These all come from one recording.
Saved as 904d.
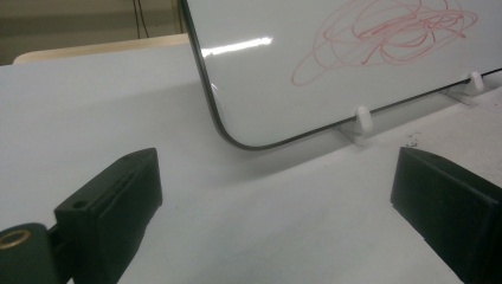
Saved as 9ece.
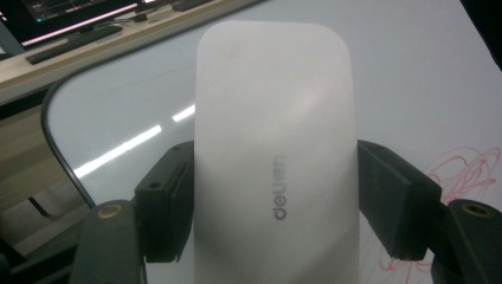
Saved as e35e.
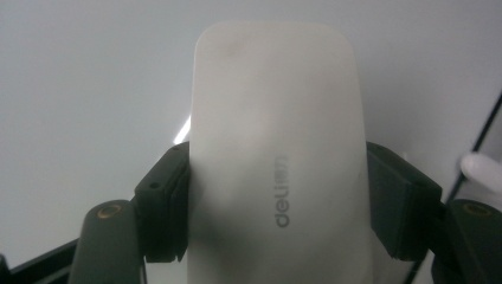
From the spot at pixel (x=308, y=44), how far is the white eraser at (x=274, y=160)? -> approx. 4.6 cm
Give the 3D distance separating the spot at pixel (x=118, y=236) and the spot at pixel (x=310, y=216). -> approx. 5.5 cm
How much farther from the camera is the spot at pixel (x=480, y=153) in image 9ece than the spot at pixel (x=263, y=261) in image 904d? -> 9.3 cm
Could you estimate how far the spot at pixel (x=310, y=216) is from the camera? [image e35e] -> approx. 8.3 cm
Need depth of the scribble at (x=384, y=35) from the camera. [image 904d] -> approx. 23.4 cm
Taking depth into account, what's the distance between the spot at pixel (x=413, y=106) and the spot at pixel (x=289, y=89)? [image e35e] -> approx. 7.2 cm
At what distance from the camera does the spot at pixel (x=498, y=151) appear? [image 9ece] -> approx. 25.6 cm
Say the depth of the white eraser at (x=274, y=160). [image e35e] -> approx. 8.6 cm
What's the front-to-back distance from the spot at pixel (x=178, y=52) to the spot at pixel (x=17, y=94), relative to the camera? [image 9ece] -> approx. 81.7 cm
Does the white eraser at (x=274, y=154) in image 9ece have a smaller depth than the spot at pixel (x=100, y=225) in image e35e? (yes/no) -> no
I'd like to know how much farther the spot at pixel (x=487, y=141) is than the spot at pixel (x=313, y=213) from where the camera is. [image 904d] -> approx. 6.8 cm
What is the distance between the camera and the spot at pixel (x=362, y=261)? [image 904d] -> approx. 15.6 cm
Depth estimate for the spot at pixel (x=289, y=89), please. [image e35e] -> approx. 9.2 cm
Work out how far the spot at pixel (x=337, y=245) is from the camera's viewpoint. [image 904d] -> approx. 16.2 cm
